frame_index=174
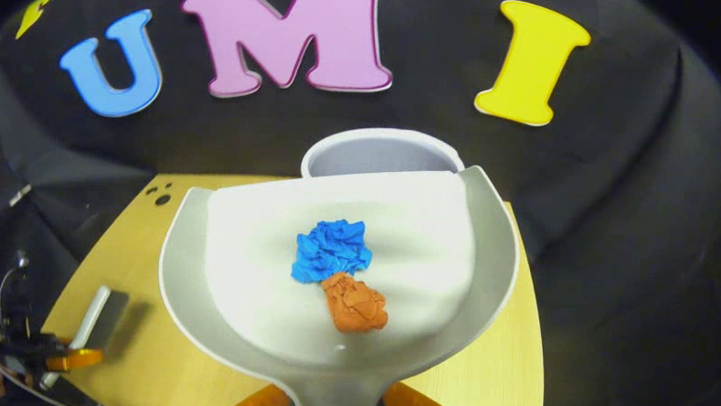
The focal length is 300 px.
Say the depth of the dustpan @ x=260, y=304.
152 mm

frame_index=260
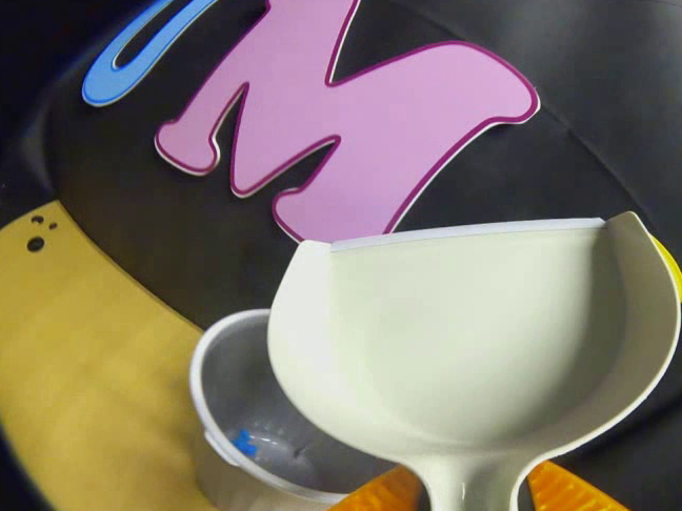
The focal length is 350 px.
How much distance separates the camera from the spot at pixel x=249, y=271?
443 mm

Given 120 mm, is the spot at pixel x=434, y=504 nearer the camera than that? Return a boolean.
True

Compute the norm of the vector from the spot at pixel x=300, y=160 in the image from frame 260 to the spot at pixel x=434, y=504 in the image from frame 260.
368 mm

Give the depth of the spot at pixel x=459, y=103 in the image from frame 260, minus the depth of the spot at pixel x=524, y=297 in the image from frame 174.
-169 mm

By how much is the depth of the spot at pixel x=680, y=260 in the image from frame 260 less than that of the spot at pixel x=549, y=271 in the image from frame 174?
287 mm

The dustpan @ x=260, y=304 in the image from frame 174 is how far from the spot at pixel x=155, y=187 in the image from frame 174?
722 mm

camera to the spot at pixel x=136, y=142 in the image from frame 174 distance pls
583 mm

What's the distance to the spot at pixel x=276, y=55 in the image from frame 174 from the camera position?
424 mm

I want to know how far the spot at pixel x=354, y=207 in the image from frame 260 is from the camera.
371 mm

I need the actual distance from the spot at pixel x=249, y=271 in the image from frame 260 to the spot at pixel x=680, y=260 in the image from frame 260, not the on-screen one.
564 mm

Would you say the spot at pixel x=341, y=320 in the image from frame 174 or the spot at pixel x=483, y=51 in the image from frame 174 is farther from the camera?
The spot at pixel x=483, y=51 in the image from frame 174

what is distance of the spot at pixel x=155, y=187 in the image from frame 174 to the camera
660 mm

